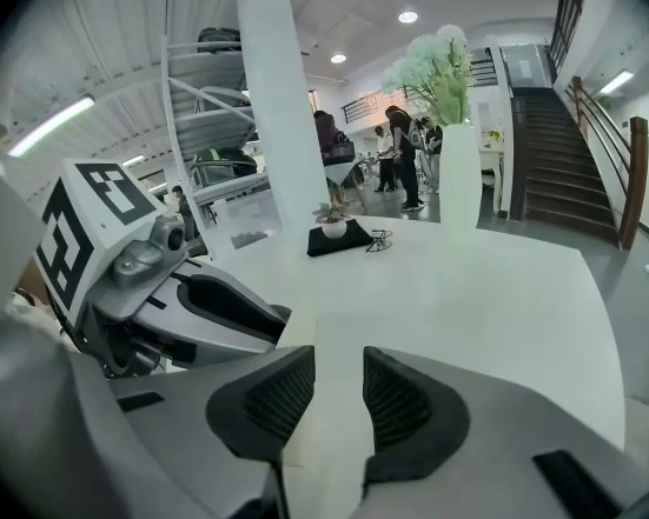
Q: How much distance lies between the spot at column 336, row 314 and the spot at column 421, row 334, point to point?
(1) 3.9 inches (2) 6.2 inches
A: (1)
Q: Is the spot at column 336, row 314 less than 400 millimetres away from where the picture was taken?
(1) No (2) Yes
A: (2)
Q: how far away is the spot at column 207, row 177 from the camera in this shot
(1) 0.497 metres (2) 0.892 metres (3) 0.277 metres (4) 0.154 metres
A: (2)
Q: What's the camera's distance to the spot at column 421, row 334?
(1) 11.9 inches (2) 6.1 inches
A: (2)
